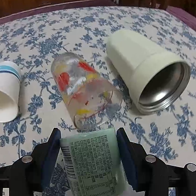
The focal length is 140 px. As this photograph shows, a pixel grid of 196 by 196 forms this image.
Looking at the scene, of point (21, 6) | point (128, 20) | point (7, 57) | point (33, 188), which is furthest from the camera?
point (21, 6)

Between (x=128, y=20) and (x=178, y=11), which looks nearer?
(x=128, y=20)

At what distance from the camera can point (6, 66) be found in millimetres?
190

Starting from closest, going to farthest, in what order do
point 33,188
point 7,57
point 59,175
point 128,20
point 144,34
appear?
1. point 33,188
2. point 59,175
3. point 7,57
4. point 144,34
5. point 128,20

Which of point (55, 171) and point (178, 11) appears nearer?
point (55, 171)

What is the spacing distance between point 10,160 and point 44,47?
10.10 inches

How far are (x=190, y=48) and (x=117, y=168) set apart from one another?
0.410 meters

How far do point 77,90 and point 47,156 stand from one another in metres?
0.084

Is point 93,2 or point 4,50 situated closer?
point 4,50

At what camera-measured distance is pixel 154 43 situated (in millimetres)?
180

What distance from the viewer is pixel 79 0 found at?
0.960 meters

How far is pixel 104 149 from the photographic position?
10.3 cm

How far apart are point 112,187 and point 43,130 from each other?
4.80 inches

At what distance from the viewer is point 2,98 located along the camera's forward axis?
0.526 ft

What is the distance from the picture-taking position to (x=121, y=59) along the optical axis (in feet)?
0.644

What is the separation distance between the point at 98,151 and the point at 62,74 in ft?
0.368

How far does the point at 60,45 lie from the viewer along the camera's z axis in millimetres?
314

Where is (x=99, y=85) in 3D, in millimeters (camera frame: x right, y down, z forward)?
(1, -13, 154)

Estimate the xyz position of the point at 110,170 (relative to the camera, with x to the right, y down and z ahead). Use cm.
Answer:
(1.0, 5.6, 10.0)

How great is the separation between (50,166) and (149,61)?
5.61 inches

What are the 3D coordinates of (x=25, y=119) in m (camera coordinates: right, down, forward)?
(-0.106, 0.032, 0.191)

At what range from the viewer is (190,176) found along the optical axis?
0.059m

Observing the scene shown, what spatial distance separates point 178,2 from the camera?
1.082m
